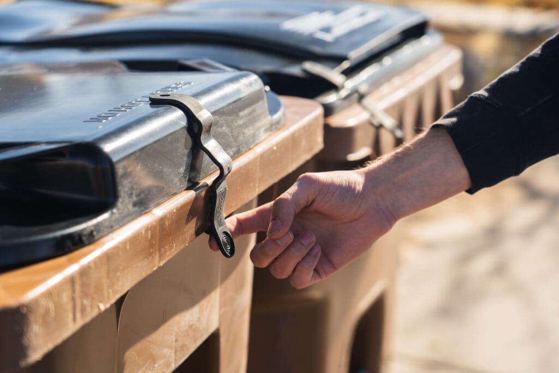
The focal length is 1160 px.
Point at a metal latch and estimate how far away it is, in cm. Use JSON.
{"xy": [214, 154], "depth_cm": 108.8}
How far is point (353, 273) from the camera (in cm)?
155.3
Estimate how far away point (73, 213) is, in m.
0.981
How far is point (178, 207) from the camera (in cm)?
104.6
